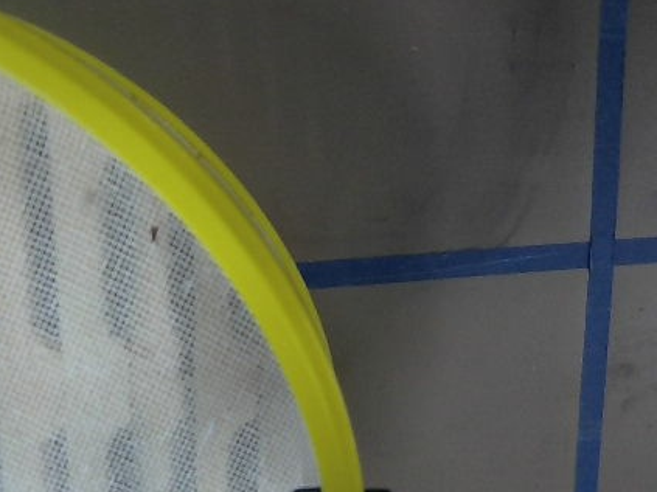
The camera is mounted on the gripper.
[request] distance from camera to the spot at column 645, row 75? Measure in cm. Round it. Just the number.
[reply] 26
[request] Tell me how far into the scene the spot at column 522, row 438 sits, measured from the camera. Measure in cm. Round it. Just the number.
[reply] 28
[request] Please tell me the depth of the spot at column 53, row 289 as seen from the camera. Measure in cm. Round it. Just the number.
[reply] 15
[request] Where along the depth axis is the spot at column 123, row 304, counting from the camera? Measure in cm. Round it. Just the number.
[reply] 15
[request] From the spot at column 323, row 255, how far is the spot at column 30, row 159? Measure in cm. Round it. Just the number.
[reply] 13
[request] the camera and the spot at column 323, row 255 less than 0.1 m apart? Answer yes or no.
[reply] no
